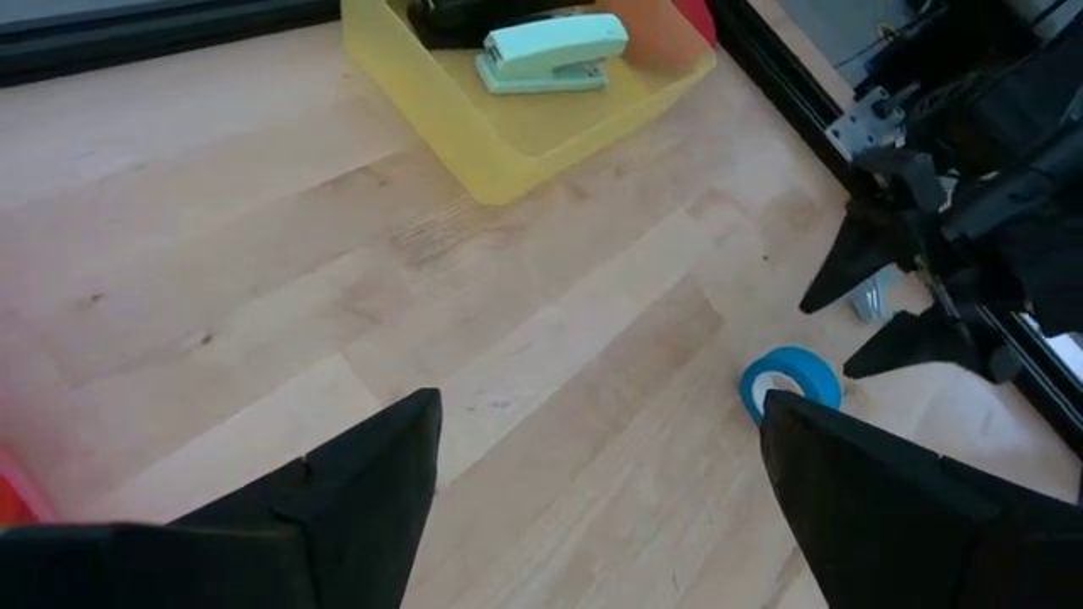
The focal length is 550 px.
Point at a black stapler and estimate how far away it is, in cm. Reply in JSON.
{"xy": [452, 24], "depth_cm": 40.1}
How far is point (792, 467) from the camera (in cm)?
9.2
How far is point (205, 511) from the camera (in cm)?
6.1
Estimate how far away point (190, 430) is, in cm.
25.0
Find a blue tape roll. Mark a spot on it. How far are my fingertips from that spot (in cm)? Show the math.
Where the fingertips would meet: pixel (596, 406), depth ≈ 11.0 cm
Blue tape roll: pixel (791, 362), depth ≈ 36.6 cm
Ahead = object depth − fingertip depth = 36.6 − 11.0 = 25.6 cm
Right of the fingertips ≈ 15.4 cm
Down from the fingertips ≈ 1.6 cm
Straight-line distance = √(ahead² + right² + down²) = √(25.6² + 15.4² + 1.6²) = 29.9 cm
